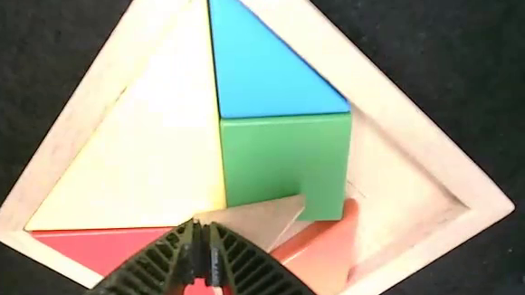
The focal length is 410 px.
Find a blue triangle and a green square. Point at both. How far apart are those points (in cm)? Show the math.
Blue triangle: at (262, 58), depth ≈ 10.8 cm
Green square: at (285, 161), depth ≈ 12.4 cm
Difference in the image plane ≈ 2.8 cm
Depth difference = 12.4 − 10.8 = 1.6 cm
Straight-line distance = √(difference in the image plane² + depth difference²) = √(2.8² + 1.6²) = 3.2 cm
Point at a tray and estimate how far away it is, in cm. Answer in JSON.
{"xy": [95, 103], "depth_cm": 11.8}
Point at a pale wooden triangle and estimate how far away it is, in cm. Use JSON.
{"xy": [258, 214], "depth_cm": 12.7}
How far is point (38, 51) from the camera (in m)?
0.111
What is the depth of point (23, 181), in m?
0.133
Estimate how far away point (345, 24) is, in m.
0.108
